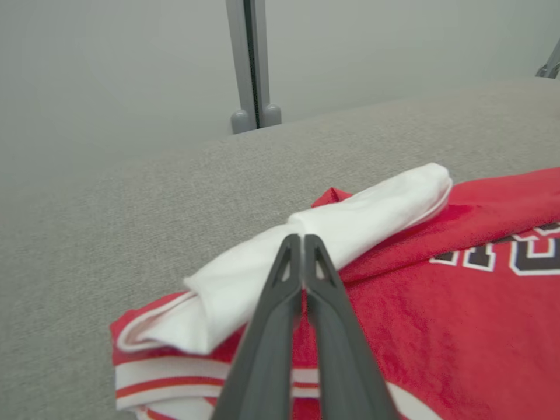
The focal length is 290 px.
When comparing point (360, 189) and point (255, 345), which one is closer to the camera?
point (255, 345)

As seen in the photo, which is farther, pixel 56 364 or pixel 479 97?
pixel 479 97

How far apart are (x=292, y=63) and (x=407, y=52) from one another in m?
0.301

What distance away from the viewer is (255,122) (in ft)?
2.202

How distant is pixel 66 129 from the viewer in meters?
0.537

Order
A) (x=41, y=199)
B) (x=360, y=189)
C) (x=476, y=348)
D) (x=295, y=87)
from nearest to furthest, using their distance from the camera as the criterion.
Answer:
(x=476, y=348), (x=360, y=189), (x=41, y=199), (x=295, y=87)

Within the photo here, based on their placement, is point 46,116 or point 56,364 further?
point 46,116

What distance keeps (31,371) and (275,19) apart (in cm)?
59.8

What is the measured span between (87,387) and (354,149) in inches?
10.32

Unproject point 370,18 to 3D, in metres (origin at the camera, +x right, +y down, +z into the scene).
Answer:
(0.191, -0.404, 0.596)

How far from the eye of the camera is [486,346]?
106mm

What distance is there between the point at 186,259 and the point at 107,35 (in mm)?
463

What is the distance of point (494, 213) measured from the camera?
0.477ft

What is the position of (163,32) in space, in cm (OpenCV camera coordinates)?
(-19.1, -29.1, 49.8)

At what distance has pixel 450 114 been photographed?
33.2 cm

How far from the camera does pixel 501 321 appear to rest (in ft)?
0.360

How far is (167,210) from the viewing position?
0.233 metres

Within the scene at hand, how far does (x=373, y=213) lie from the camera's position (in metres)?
0.125

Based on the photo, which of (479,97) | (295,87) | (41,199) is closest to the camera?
(41,199)

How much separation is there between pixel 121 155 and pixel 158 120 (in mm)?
102

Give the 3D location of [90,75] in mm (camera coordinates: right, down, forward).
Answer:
(-308, -220, 500)

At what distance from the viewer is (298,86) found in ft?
2.125

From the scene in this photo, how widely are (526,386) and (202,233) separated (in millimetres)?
194
